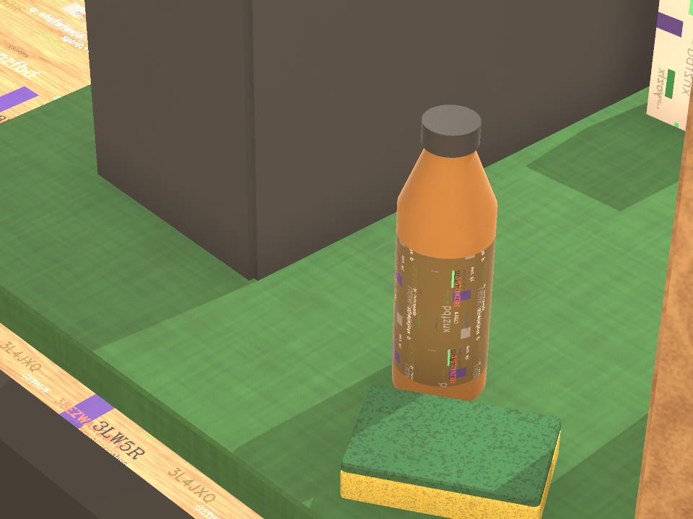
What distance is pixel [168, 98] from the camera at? 113.7 centimeters
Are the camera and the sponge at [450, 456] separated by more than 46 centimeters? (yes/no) yes
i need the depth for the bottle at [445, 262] 99.7 centimeters
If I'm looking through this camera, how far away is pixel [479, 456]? 98.4 centimeters
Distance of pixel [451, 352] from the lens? 103.2 centimeters
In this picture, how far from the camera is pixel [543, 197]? 122.3 centimeters
